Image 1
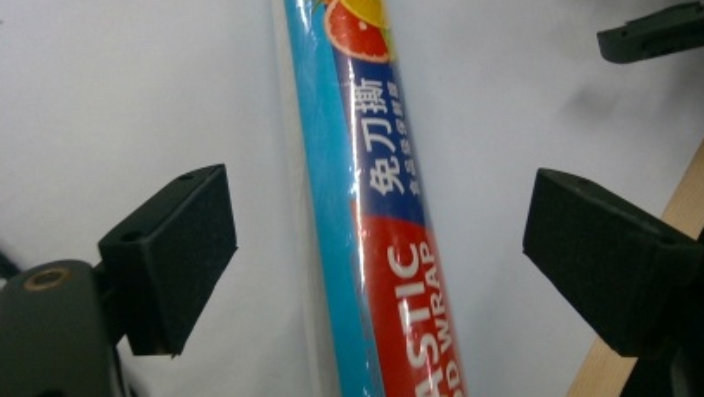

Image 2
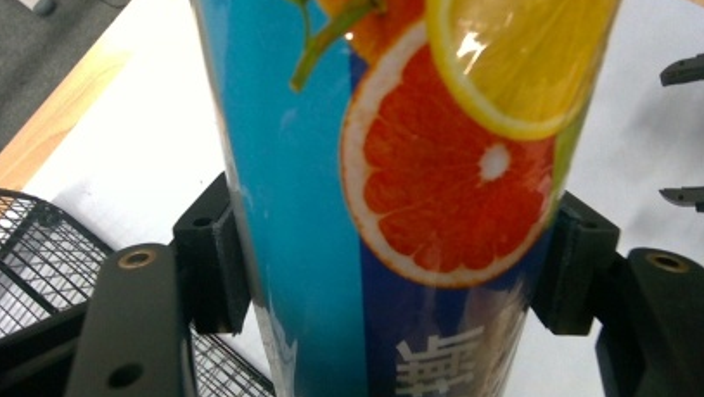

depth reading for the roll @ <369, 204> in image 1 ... 13.7 centimetres
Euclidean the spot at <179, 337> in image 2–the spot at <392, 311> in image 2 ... 3.3 centimetres
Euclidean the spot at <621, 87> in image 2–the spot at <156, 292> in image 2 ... 36.2 centimetres
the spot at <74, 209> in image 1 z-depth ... 19.3 centimetres
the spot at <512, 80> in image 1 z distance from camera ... 22.1 centimetres
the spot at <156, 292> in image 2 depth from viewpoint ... 6.4 centimetres
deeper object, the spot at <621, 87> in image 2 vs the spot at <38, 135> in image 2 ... the spot at <38, 135> in image 2
